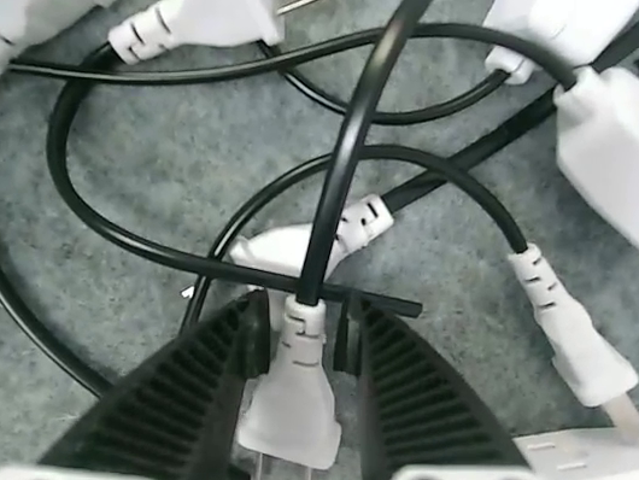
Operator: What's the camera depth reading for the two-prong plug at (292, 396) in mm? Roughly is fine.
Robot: Approximately 129 mm.
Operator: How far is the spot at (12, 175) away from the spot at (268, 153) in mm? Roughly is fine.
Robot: Approximately 60 mm.
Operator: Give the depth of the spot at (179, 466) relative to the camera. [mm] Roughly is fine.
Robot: Approximately 81 mm.
